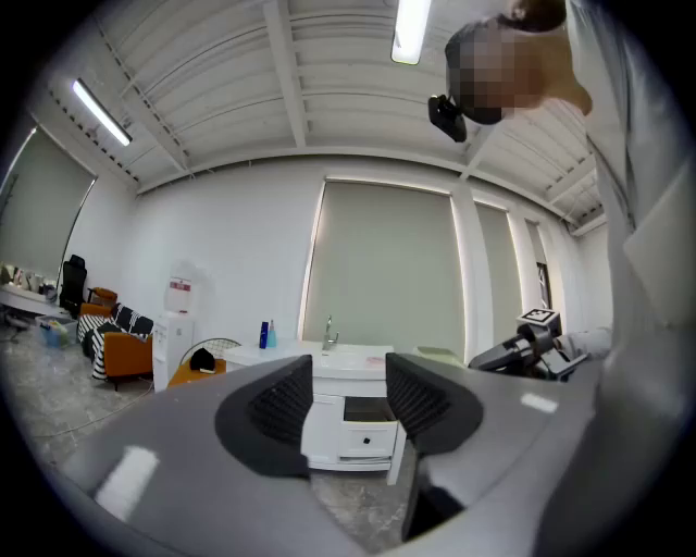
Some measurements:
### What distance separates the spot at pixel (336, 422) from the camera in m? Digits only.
0.66

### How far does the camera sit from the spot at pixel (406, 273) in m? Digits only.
1.52

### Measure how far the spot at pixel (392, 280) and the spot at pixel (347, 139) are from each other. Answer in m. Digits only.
1.59

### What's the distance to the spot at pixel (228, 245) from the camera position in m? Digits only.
1.38

